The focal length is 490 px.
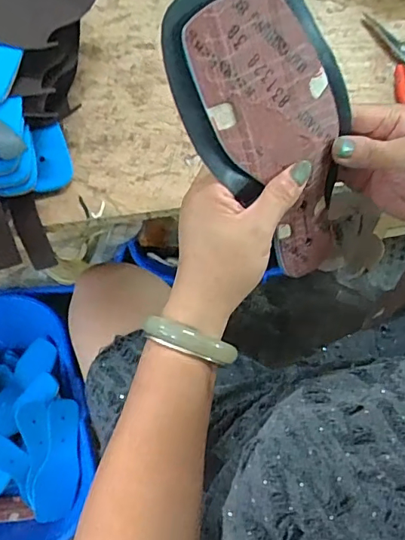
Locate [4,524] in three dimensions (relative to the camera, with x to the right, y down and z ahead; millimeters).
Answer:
(-400, 514, 970)

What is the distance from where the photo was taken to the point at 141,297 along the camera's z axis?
25.54 inches

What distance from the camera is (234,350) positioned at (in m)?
0.335

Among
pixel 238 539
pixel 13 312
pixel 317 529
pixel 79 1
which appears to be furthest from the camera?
pixel 13 312

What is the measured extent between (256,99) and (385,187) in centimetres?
13.0

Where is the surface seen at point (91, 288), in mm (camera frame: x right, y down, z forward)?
(-147, 26, 663)

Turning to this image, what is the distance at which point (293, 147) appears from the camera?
1.092 feet

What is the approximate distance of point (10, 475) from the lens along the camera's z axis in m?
0.903

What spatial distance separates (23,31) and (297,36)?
1.094ft

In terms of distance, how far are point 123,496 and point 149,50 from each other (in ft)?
1.650

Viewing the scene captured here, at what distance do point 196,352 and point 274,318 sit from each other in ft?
2.880

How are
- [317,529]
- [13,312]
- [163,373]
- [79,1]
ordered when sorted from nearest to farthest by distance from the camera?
[317,529] → [163,373] → [79,1] → [13,312]

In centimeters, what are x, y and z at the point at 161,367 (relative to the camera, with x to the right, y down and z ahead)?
(-2.7, 6.5, 32.1)

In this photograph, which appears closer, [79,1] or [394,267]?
[79,1]

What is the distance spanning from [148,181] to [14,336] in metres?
0.719

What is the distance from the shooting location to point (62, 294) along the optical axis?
3.488ft

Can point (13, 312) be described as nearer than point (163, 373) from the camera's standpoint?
No

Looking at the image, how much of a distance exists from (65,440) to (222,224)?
75.3cm

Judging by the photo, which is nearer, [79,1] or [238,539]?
[238,539]

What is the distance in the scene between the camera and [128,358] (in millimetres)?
568

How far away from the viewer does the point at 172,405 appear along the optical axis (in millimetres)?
316

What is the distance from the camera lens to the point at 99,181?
0.524m

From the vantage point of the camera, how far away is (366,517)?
0.190 metres
